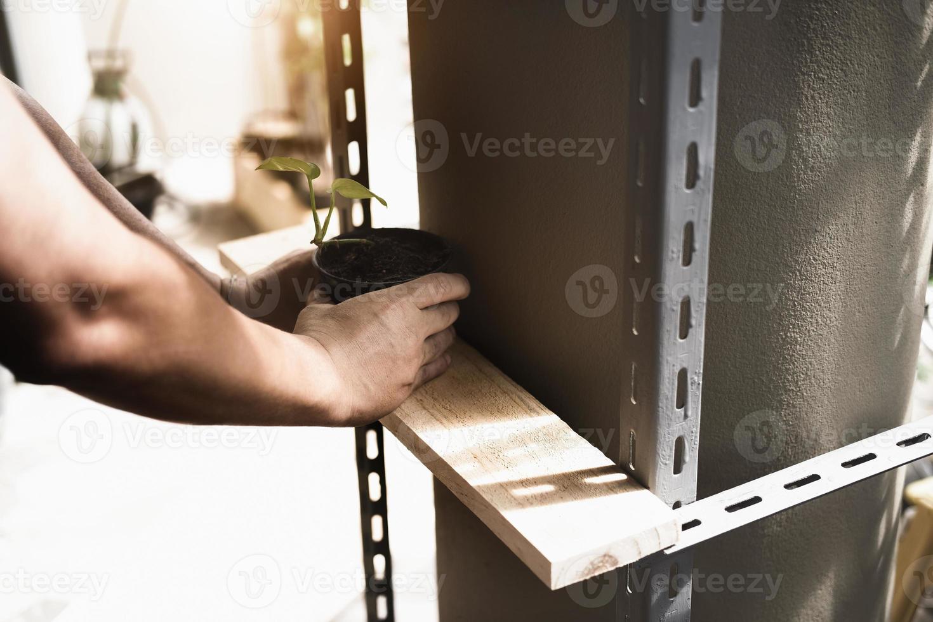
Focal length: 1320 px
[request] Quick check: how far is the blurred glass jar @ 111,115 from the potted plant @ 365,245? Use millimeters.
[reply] 1982 millimeters
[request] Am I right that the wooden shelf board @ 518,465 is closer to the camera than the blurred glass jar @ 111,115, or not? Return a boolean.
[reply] true
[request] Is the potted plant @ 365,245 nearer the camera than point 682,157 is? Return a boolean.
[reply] false
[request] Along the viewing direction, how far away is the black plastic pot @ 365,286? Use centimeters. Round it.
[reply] 90 centimeters
